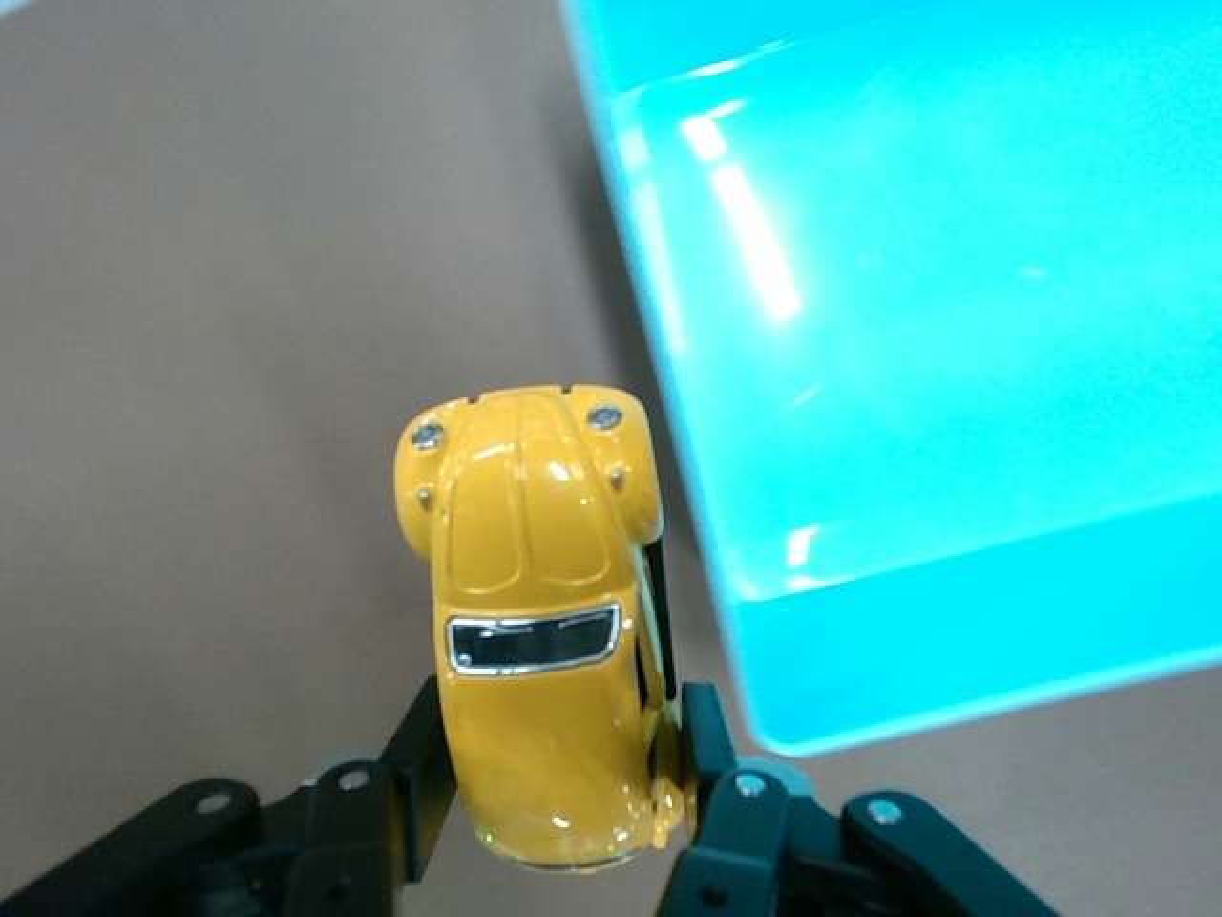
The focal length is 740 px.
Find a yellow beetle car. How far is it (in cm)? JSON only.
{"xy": [527, 501], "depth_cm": 12.1}
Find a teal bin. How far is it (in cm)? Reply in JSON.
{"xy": [923, 228], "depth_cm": 29.8}
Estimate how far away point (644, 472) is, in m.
0.13
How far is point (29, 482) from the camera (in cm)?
32.3
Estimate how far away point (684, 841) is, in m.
0.35
